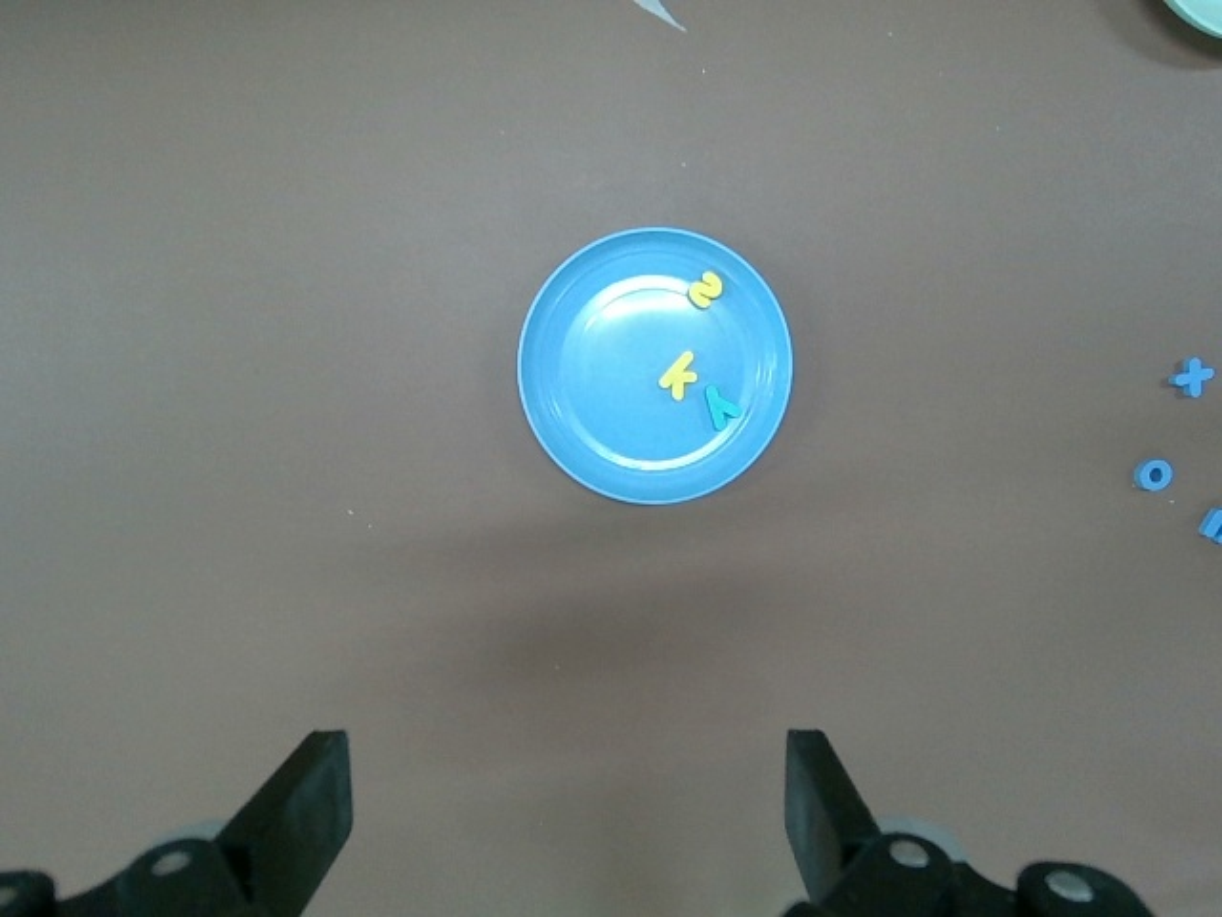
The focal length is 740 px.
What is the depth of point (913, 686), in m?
0.598
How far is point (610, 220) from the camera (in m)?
0.537
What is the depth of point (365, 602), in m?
0.577
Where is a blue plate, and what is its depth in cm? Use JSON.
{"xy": [646, 310], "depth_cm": 54.1}
